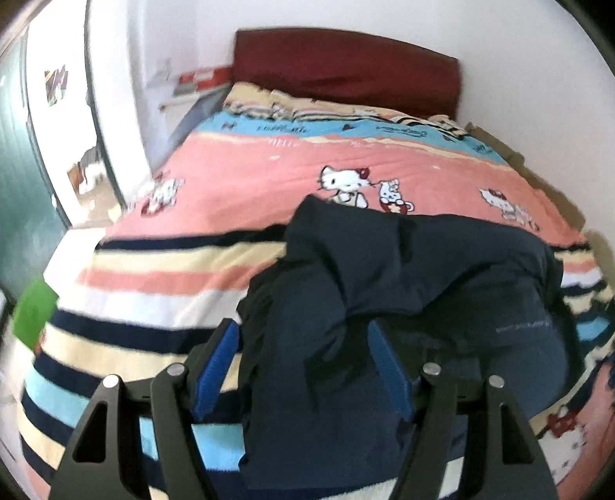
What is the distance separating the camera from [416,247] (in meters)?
0.19

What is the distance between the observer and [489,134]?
38.63 inches

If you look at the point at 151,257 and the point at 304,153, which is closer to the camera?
the point at 151,257

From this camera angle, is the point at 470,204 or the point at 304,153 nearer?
the point at 470,204

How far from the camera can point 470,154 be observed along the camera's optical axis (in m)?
0.85

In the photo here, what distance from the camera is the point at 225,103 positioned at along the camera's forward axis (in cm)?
105.0

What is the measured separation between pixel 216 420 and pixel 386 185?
0.58 m

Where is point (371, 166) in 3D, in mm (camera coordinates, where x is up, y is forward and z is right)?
(230, 624, 176)

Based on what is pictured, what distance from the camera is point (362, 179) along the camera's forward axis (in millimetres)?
565

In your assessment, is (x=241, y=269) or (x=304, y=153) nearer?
(x=241, y=269)

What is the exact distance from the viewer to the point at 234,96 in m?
1.09

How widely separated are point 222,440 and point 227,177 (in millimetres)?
518

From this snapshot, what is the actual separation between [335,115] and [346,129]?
23.4 cm

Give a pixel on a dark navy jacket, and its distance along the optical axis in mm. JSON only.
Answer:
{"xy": [405, 276], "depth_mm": 192}

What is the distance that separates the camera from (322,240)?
195 millimetres

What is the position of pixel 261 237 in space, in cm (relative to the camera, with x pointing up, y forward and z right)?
(2.0, 36.7, -7.0)

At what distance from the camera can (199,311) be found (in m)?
0.28

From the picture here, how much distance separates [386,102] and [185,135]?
117.0cm
